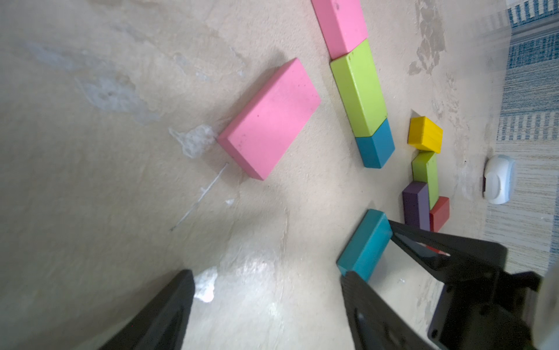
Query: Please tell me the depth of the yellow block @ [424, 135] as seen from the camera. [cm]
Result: I'd estimate 20.6 cm.
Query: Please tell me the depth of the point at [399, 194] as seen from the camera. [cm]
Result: I'd estimate 20.8 cm.
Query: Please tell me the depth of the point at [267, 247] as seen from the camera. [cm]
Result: I'd estimate 11.7 cm.
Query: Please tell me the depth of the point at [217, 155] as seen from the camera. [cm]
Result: I'd estimate 9.7 cm.
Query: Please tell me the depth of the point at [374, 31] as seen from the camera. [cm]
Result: I'd estimate 16.0 cm.
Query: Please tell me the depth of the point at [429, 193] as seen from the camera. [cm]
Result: I'd estimate 22.1 cm.
